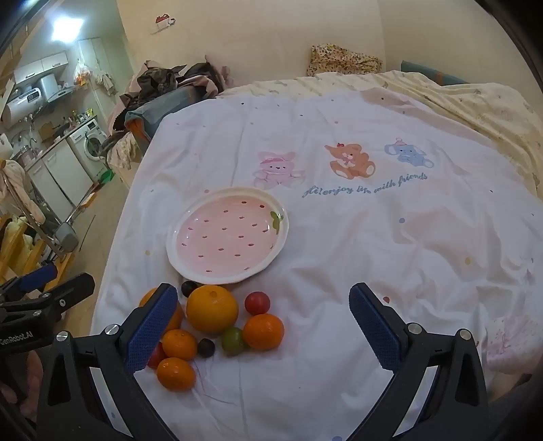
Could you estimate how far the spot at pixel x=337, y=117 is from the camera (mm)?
approx. 560 mm
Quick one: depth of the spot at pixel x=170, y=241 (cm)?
approx. 31.7 cm
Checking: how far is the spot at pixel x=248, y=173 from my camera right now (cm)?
approx. 44.4 cm
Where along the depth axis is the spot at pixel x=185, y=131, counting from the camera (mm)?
approx. 562 mm
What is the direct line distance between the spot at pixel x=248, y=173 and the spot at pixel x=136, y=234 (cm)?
approx. 26.4 cm
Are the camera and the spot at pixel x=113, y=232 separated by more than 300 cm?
no
